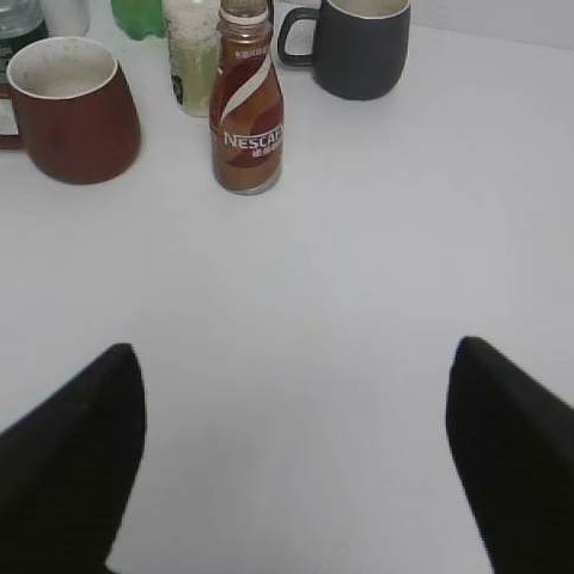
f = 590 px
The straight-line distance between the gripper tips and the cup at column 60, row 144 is 36.9 centimetres.
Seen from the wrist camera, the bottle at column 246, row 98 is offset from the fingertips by 3.0 centimetres left.
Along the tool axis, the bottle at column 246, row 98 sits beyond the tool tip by 30.9 centimetres.
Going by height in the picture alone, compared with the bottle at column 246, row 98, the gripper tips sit lower.
